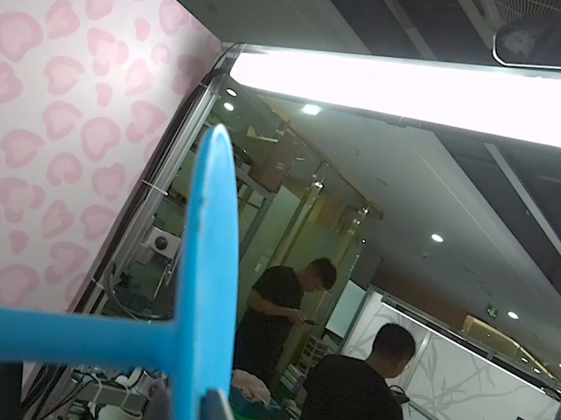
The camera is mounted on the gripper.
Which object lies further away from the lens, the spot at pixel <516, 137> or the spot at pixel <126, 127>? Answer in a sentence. The spot at pixel <126, 127> is the farther one.
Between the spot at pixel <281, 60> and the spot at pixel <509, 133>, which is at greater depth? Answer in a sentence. The more distant is the spot at pixel <281, 60>.
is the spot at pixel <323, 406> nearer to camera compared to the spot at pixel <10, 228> No
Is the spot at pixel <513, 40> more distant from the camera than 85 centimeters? No
